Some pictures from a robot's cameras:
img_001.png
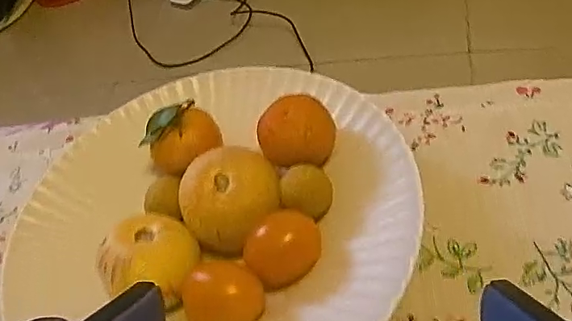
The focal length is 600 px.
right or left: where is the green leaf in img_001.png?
Left.
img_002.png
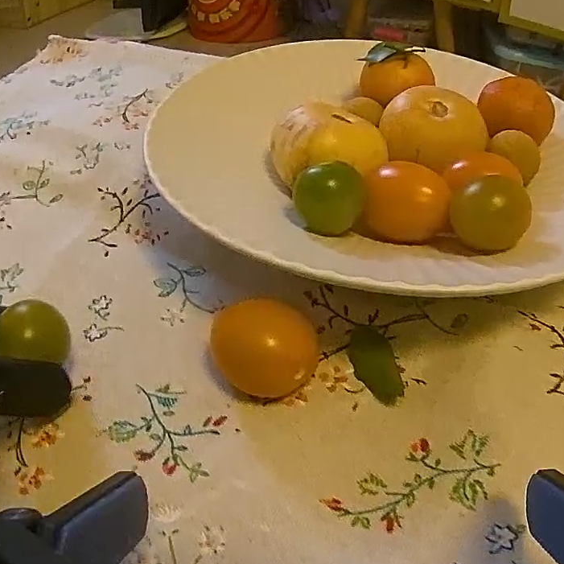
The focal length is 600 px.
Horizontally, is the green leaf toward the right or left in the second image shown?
Right.
